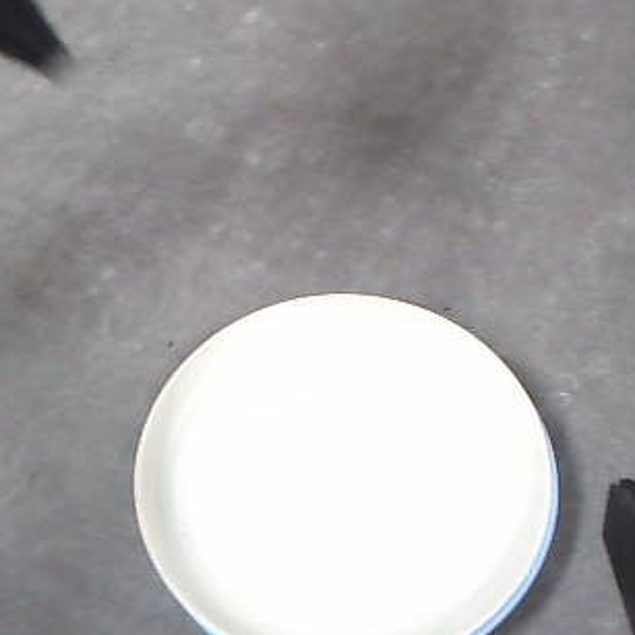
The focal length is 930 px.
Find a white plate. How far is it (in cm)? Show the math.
Pixel: (348, 480)
Edges: (193, 619), (497, 358)
Apparent size = sqrt((497 - 193)^2 + (619 - 358)^2) = 401 px
True size ≈ 20.1 cm
Distance = focal length * true size / apparent size = 930 * 20.1 / 401 = 46.6 cm
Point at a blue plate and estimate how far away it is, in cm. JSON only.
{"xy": [505, 613], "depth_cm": 40.6}
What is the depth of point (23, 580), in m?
0.48
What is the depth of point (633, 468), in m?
0.46
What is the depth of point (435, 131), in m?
0.65
